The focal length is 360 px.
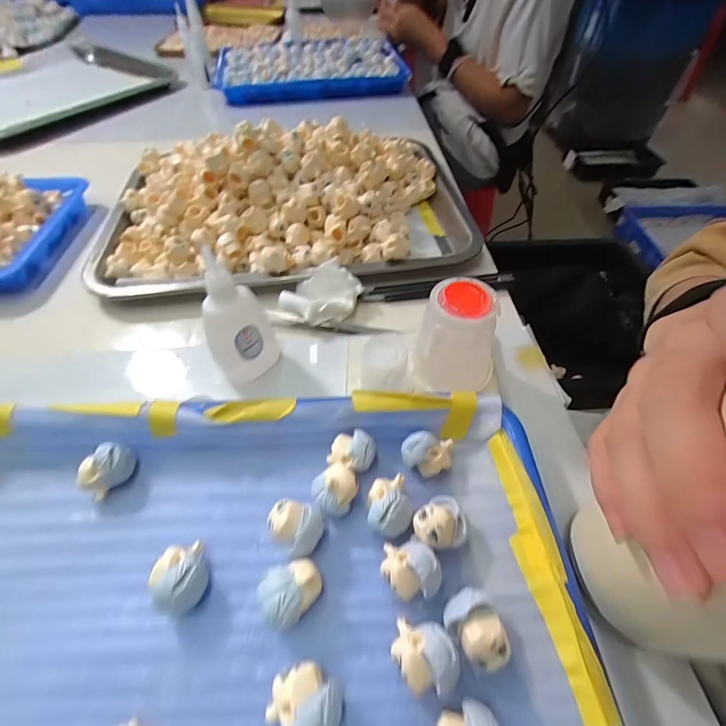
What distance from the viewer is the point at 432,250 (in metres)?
0.361

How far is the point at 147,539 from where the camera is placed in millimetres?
194

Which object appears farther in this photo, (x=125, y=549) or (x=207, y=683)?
(x=125, y=549)

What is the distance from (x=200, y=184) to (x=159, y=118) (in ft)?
1.602

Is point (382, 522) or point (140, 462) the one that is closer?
point (382, 522)

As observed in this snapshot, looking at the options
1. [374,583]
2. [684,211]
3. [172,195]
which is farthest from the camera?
[684,211]

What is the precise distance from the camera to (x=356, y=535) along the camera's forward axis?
0.644 ft

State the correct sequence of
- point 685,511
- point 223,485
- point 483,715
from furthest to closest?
point 223,485, point 483,715, point 685,511

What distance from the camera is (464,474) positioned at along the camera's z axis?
0.215 m

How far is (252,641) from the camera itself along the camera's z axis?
6.48 inches

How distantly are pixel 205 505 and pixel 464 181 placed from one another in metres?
0.960

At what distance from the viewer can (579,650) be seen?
145mm

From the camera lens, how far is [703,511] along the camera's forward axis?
0.289 feet

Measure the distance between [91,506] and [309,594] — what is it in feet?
0.450

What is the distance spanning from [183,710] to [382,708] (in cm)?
8.2

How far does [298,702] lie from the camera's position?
13.9cm

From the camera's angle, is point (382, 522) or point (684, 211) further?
point (684, 211)

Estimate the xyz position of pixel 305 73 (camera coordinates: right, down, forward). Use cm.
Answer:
(-9.5, -48.2, 60.7)

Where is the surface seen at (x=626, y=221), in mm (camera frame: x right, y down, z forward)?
(1148, -617, 1589)

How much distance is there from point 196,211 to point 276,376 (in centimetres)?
17.2

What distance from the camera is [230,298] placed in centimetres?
21.4

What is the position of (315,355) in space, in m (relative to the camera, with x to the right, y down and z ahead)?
(-0.036, -0.006, 0.275)

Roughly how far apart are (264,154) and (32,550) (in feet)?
1.059
